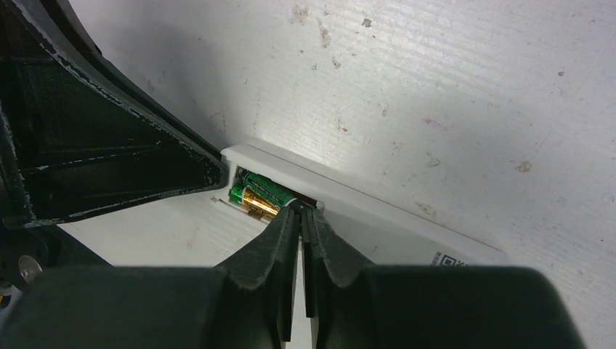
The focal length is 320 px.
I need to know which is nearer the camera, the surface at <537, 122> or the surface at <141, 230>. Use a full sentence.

Weighing the surface at <537, 122> against the surface at <141, 230> for camera distance, the nearer is the surface at <537, 122>.

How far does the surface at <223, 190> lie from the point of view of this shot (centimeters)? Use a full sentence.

The surface at <223, 190> lies at roughly 16.8 centimetres from the camera.

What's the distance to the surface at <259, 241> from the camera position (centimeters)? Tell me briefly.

The depth of the surface at <259, 241> is 9.8 centimetres.

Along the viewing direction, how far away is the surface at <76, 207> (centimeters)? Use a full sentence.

The camera is separated from the surface at <76, 207> by 12.9 centimetres.

